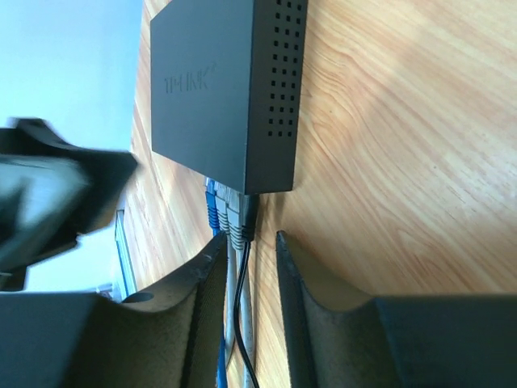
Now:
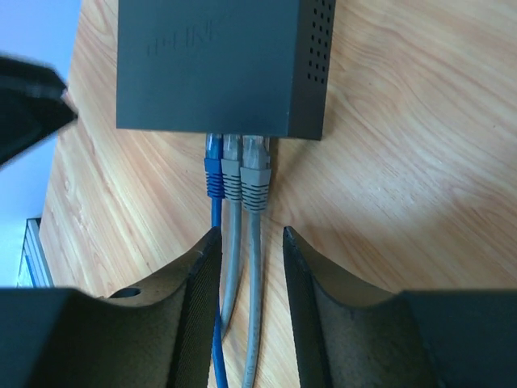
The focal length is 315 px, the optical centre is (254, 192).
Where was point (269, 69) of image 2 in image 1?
[233, 102]
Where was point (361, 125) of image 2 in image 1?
[324, 154]
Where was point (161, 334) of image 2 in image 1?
on the gripper
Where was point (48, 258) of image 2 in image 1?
[128, 245]
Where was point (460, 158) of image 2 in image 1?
[405, 199]
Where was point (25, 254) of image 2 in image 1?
[116, 239]
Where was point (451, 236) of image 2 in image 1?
[396, 281]
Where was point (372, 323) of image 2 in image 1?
on the gripper
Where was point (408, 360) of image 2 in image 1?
on the gripper
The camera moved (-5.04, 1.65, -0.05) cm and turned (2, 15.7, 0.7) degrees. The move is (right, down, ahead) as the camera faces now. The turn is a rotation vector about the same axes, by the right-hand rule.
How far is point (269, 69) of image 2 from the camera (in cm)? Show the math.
Match in image 1: (233, 102)
Lens distortion: small
Corrected for the turn = (233, 102) rotated by (-2, -15.7, -0.7) degrees = (142, 110)
Parallax in x = 142 - 269 = -127 px
Pixels from centre = 142 - 254 = -112 px
Depth = (focal length · move right - pixels from centre · move ahead) / parallax = (315 · (-5.04) - (-112) · (-0.05)) / (-127) = (-1587.6 - 5.6) / (-127) = -1593.2 / (-127) = 12.5 cm
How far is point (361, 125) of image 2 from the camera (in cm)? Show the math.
Match in image 1: (324, 154)
Lens distortion: small
Corrected for the turn = (324, 154) rotated by (-2, -15.7, -0.7) degrees = (236, 166)
Parallax in x = 236 - 361 = -125 px
Pixels from centre = 236 - 254 = -18 px
Depth = (focal length · move right - pixels from centre · move ahead) / parallax = (315 · (-5.04) - (-18) · (-0.05)) / (-125) = (-1587.6 - 0.9) / (-125) = -1588.5 / (-125) = 12.7 cm
